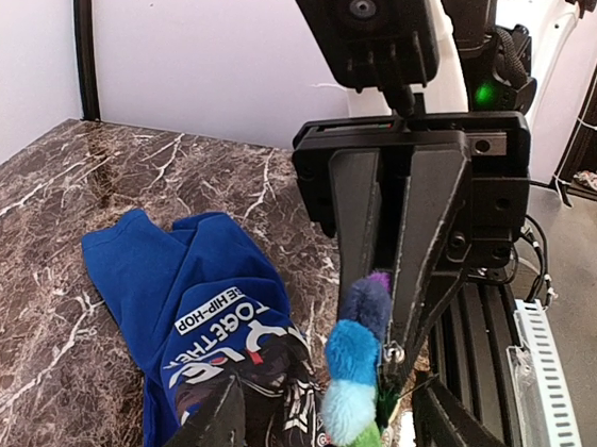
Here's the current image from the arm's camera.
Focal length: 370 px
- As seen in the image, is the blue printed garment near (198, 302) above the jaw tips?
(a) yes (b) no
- a
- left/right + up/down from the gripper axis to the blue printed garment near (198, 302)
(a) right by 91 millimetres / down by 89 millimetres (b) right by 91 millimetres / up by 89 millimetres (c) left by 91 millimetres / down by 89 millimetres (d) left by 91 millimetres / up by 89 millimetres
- c
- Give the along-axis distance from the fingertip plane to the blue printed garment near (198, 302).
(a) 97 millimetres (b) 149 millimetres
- b
